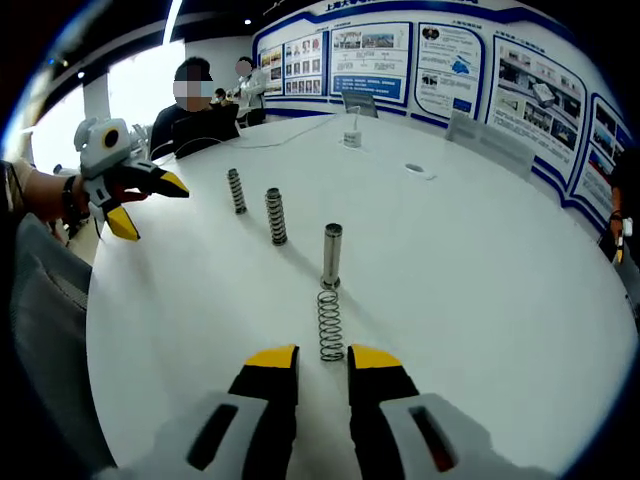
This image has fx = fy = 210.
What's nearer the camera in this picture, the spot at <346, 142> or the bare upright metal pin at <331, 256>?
bare upright metal pin at <331, 256>
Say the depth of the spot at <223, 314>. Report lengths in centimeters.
14.7
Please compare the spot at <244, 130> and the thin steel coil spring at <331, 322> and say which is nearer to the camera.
thin steel coil spring at <331, 322>
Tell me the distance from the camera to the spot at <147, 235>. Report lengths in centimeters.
22.0
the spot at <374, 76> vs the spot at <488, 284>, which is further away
spot at <374, 76>
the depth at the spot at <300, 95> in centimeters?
270.1
